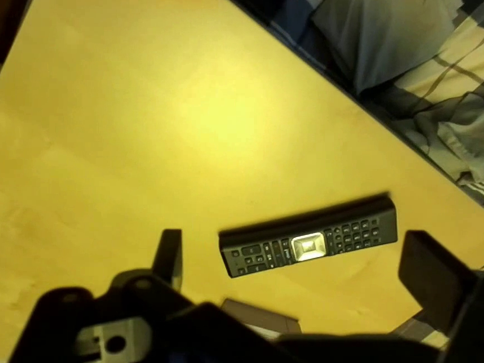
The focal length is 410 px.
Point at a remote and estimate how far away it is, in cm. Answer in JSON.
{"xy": [346, 228], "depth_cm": 42.1}
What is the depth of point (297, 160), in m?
0.407
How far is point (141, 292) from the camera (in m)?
0.112
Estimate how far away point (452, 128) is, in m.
0.741
